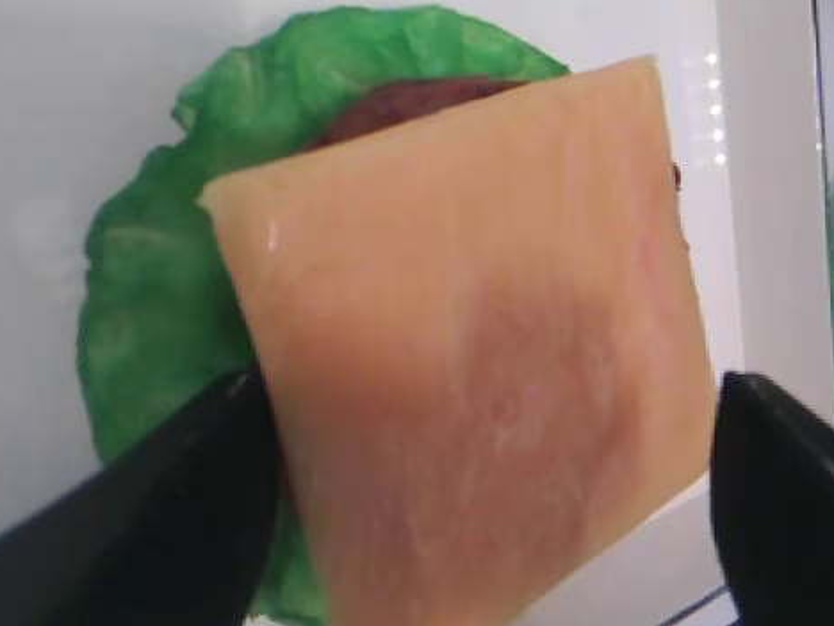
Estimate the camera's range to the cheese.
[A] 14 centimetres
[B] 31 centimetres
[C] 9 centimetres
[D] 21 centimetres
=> A
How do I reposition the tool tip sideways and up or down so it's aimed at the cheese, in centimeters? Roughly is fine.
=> left 0 centimetres and down 1 centimetre
